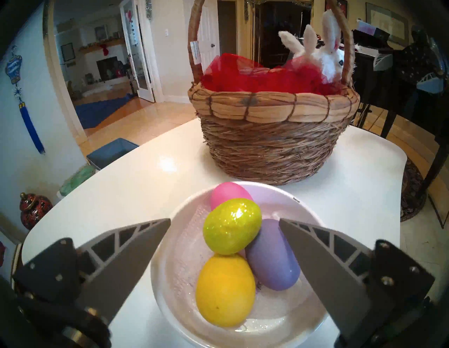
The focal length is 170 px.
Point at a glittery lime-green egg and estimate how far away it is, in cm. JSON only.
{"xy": [232, 225], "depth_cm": 10.8}
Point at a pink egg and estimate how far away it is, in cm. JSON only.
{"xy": [227, 193], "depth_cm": 14.9}
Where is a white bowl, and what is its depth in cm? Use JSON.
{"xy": [170, 243], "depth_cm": 14.3}
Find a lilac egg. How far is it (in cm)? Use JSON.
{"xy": [272, 257], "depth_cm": 11.2}
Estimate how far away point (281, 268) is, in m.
0.11
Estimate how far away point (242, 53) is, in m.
3.78
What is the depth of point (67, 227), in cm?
19.4
